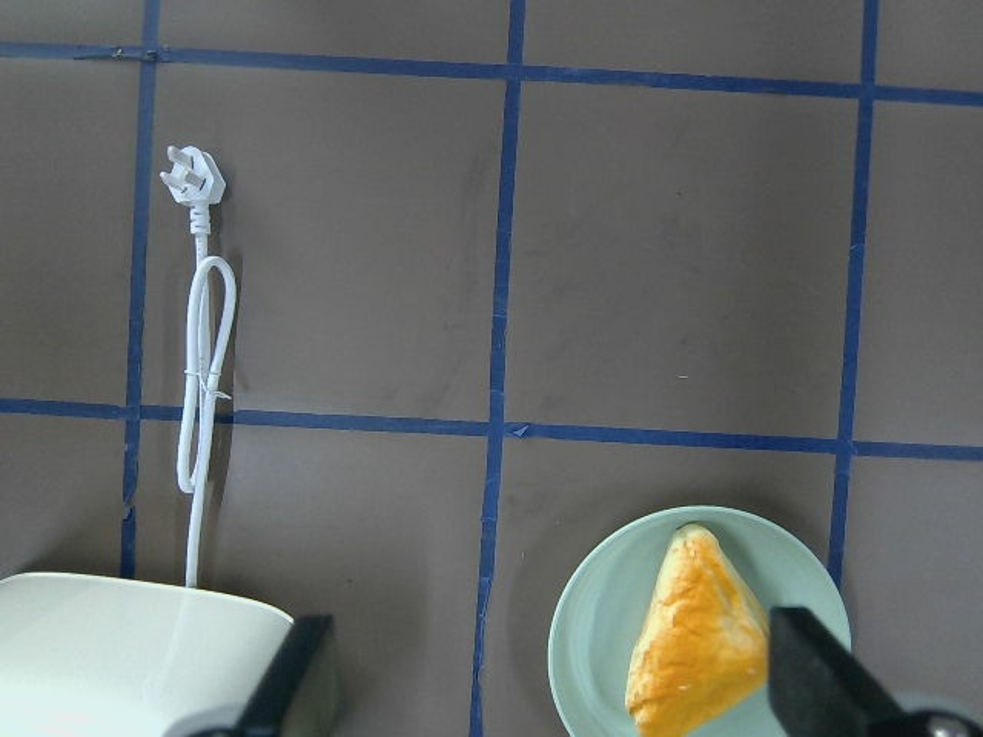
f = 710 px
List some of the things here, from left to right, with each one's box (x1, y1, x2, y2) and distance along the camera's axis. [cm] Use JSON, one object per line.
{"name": "white appliance", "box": [0, 573, 293, 737], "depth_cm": 37.4}
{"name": "light green plate", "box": [548, 507, 849, 737], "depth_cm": 48.1}
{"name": "bread pastry", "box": [625, 524, 768, 737], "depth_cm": 44.0}

